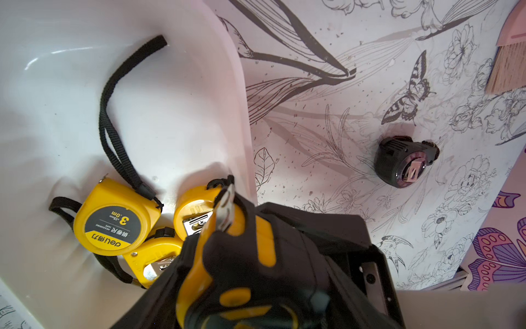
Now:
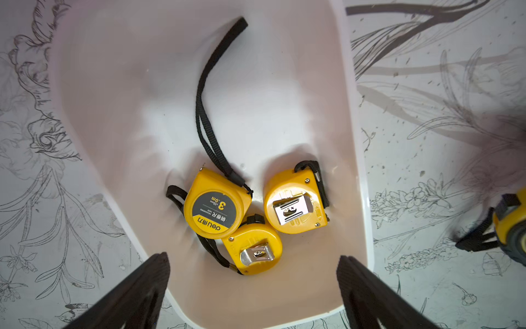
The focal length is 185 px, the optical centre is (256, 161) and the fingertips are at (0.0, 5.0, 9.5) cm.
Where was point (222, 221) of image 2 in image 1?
[123, 237]
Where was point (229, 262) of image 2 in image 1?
[132, 278]
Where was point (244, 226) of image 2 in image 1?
[150, 240]
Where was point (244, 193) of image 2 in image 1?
[153, 207]
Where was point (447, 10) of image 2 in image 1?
[330, 76]
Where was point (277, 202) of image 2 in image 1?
[187, 217]
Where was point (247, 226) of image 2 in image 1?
[154, 240]
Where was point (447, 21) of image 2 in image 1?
[330, 84]
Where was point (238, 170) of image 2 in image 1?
[149, 182]
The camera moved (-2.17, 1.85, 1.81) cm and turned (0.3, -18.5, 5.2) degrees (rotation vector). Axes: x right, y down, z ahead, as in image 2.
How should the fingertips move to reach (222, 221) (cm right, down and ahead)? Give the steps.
Match in image 1: (123, 237)
Lens distortion: small
Without the rotation = (123, 237) rotated by (-0.3, 18.5, -5.2) degrees = (204, 235)
Parallax in x = 204 − 222 = -18 px
Pixels from centre = 204 − 256 = -52 px
Depth = (focal length × move right − pixels from centre × move ahead) ÷ parallax = (185 × (-2.17) − (-52) × 1.81) ÷ (-18) = (-401.45 − (-94.12)) ÷ (-18) = -307.33 ÷ (-18) = 17.1 cm
Right of the camera ≈ -3.2 cm
Down from the camera ≈ 5.2 cm
Offset = (right, down, depth) − fingertips = (-3.2, 5.2, 17.1) − (0.0, 5.0, 9.5) = (-3.2, 0.2, 7.6) cm
Would closing now pinch that exact spot? no
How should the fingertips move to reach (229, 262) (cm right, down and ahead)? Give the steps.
Match in image 1: (132, 278)
Lens distortion: small
Without the rotation = (132, 278) rotated by (-0.3, 18.5, -5.2) degrees = (214, 271)
Parallax in x = 214 − 229 = -15 px
Pixels from centre = 214 − 256 = -42 px
Depth = (focal length × move right − pixels from centre × move ahead) ÷ parallax = (185 × (-2.17) − (-42) × 1.81) ÷ (-15) = (-401.45 − (-76.02)) ÷ (-15) = -325.43 ÷ (-15) = 21.7 cm
Right of the camera ≈ -3.2 cm
Down from the camera ≈ 11.1 cm
Offset = (right, down, depth) − fingertips = (-3.2, 11.1, 21.7) − (0.0, 5.0, 9.5) = (-3.2, 6.1, 12.2) cm
Would closing now pinch that exact spot? no
